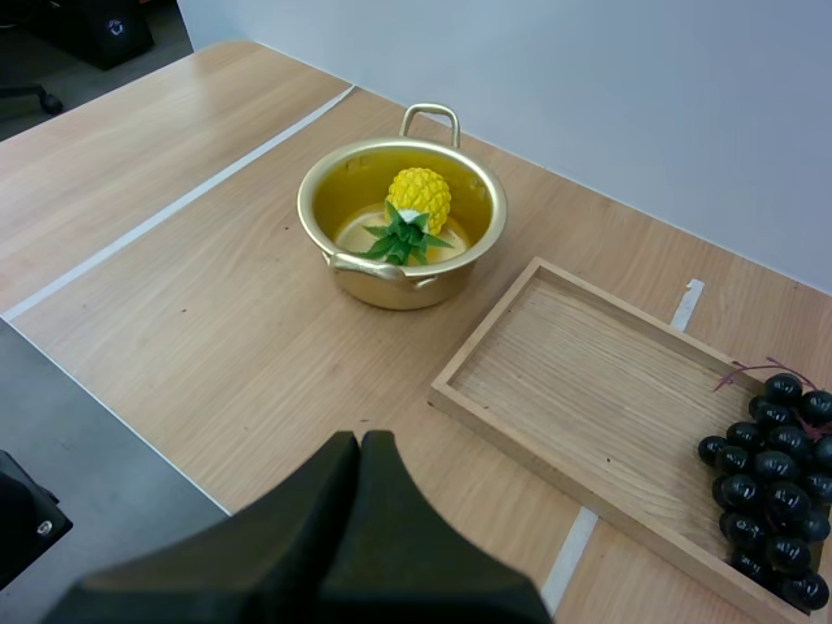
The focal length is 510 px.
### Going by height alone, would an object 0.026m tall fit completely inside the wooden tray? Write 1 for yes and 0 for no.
0

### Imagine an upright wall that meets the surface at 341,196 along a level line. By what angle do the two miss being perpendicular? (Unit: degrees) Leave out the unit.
76

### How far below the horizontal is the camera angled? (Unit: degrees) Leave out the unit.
53

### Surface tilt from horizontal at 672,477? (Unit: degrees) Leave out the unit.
1

